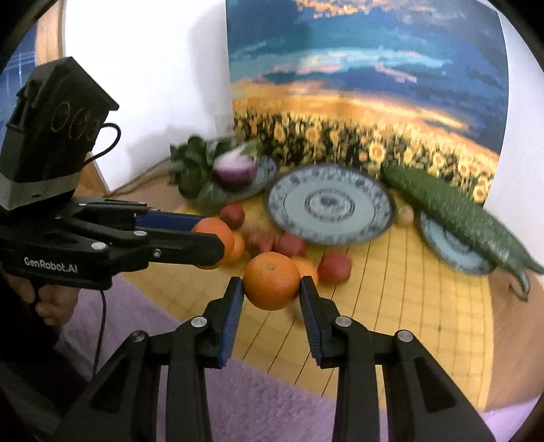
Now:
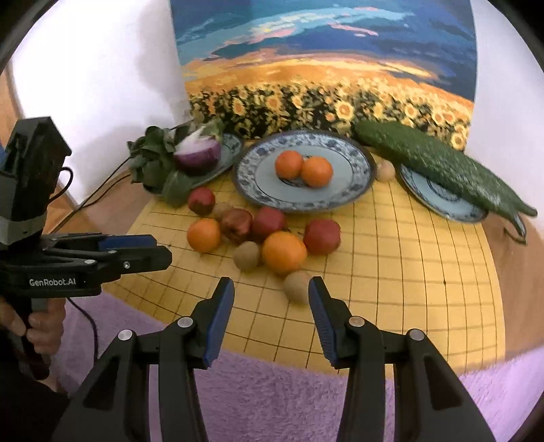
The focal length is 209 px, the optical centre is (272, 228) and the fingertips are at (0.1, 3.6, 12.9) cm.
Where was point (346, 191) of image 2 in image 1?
[364, 231]
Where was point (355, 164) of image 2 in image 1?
[378, 205]
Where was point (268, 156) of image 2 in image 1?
[300, 185]
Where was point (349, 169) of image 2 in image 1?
[371, 209]
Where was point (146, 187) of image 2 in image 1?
[181, 191]
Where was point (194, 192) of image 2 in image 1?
[227, 206]
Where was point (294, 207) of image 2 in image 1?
[315, 237]
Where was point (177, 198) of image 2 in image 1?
[210, 208]
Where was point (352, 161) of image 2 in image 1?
[376, 202]
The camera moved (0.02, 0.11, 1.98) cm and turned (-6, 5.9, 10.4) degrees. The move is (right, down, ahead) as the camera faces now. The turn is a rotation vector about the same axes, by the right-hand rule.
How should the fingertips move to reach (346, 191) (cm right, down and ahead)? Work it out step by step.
Match in image 1: (364, 231)
Lens distortion: small
Without the rotation = (364, 231) rotated by (6, -5.9, -10.4) degrees = (337, 195)
Shift in x = 337 - 346 = -9 px, too small to triangulate
Depth by eye ≈ 21.5 cm
Right of the camera ≈ 8.0 cm
Down from the camera ≈ -3.9 cm
Offset = (right, down, depth) - fingertips = (8.0, -3.9, 21.5) - (0.1, 3.6, 12.9) = (7.9, -7.5, 8.6) cm
Would closing now pinch that exact spot? no
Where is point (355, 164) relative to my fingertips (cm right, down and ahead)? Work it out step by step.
Match in image 1: (378, 205)
Lens distortion: too large to triangulate
Depth by eye ≈ 24.2 cm
Right of the camera ≈ 10.5 cm
Down from the camera ≈ -8.1 cm
Offset = (right, down, depth) - fingertips = (10.5, -8.1, 24.2) - (0.1, 3.6, 12.9) = (10.4, -11.7, 11.3) cm
Would closing now pinch that exact spot? no
